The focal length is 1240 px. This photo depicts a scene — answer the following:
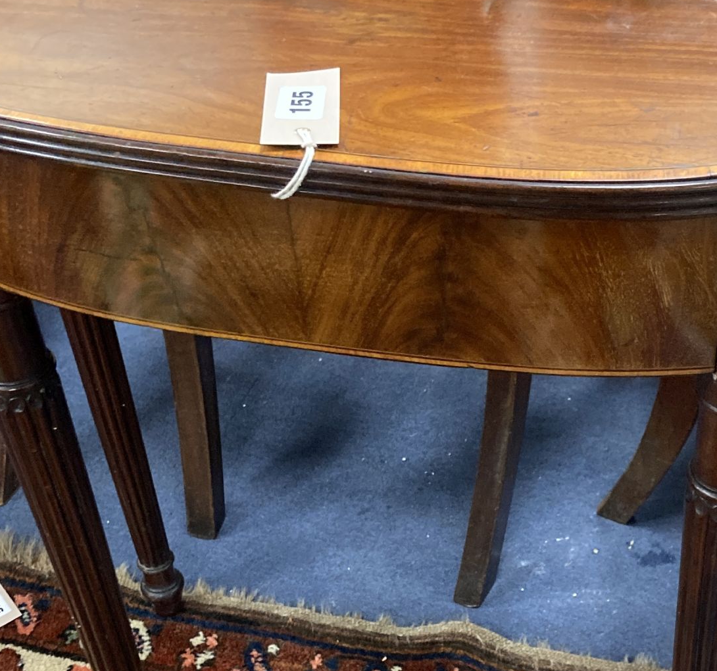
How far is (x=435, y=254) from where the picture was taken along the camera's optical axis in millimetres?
726

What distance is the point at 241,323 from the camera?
2.63 ft

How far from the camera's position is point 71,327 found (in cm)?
124

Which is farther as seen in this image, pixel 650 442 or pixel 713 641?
pixel 650 442

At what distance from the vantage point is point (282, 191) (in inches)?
27.7

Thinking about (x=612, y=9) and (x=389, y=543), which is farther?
(x=389, y=543)

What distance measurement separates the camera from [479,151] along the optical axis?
69 cm

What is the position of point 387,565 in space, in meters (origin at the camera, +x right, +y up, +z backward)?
(0.04, -0.28, -1.52)

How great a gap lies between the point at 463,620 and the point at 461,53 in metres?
0.83

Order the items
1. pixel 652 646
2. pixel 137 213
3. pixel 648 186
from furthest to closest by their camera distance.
pixel 652 646 > pixel 137 213 > pixel 648 186

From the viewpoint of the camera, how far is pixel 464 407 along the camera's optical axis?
1.75 meters

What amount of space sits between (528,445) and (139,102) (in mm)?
1037

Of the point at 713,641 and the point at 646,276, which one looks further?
the point at 713,641

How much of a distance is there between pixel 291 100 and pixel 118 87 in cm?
11

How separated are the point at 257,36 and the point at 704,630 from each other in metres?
0.52

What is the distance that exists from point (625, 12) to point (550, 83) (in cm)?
11

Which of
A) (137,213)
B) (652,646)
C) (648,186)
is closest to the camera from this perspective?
(648,186)

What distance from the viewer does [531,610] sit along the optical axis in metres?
1.45

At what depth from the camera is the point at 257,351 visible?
1896 millimetres

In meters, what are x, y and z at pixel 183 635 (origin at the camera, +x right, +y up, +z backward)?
(-0.21, -0.36, -1.47)

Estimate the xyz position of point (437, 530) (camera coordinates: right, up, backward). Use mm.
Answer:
(100, -248, -1566)

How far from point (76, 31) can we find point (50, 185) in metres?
0.12

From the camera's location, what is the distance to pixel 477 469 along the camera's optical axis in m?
1.50
